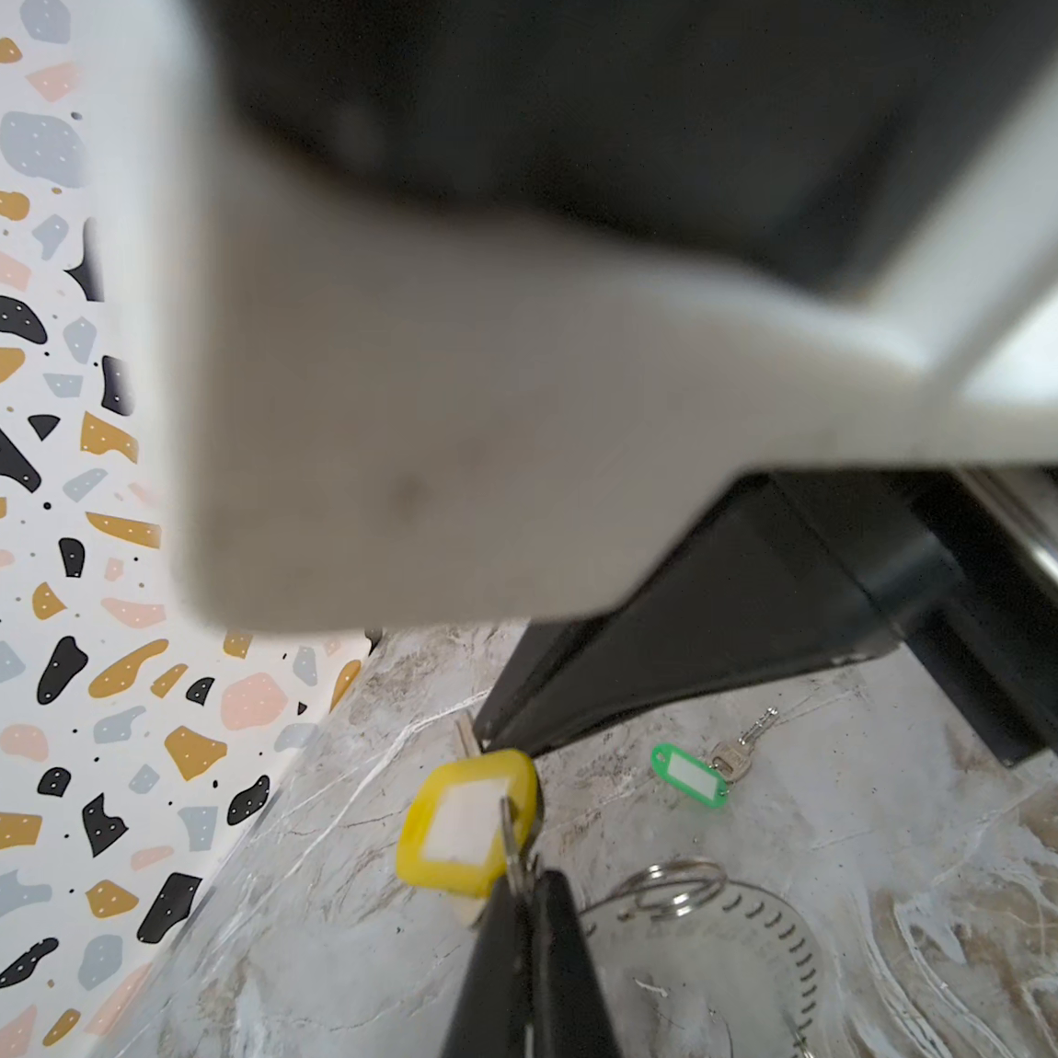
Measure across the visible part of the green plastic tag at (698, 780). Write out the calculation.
Real span: about 4.6 cm
Edge pixels: (652, 754), (725, 795)
Apparent span = sqrt((725 - 652)^2 + (795 - 754)^2) = 84 px
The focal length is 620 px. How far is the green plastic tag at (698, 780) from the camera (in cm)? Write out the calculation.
Depth = focal length * real span / apparent span = 620 * 4.6 / 84 = 34.0 cm
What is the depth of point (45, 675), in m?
0.490
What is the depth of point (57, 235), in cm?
49.0
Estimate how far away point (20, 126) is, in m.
0.472
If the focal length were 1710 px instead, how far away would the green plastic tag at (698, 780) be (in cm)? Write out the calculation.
Depth = focal length * real span / apparent span = 1710 * 4.6 / 84 = 93.6 cm
